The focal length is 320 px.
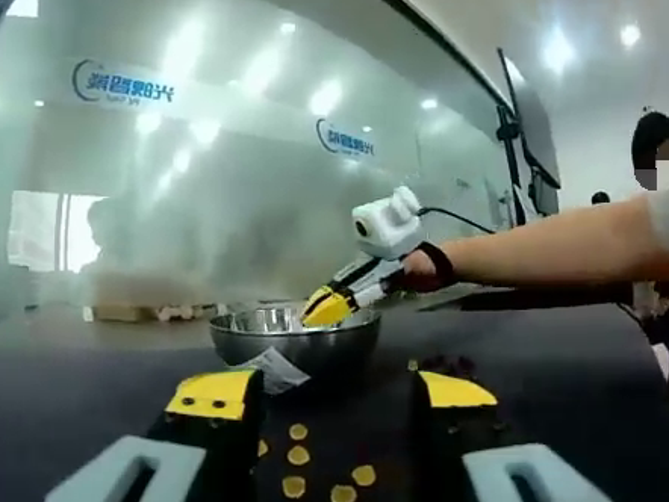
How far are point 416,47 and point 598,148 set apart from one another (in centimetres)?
296.3

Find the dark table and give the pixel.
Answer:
[17, 402]

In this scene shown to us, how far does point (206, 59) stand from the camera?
64.2cm

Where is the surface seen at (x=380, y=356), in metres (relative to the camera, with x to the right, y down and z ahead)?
(0.076, 0.174, 0.505)

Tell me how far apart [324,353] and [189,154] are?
541 mm

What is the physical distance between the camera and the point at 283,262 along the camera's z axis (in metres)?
0.78

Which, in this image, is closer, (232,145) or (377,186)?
(232,145)

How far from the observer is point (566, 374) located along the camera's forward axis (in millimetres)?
280

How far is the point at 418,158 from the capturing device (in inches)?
49.76

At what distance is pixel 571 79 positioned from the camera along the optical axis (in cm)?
218.9

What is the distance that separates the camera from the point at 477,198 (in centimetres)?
172.0

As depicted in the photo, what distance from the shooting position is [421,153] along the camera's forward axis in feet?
4.23

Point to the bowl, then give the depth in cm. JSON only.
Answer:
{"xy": [291, 337], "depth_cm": 27.6}

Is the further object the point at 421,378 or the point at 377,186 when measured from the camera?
the point at 377,186

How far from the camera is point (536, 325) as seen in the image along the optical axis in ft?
1.81

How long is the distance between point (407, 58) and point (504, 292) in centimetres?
118.8

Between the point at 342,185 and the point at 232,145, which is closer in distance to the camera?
the point at 232,145

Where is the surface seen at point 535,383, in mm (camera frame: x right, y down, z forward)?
(222, 149, 282)

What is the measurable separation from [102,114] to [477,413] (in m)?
0.72
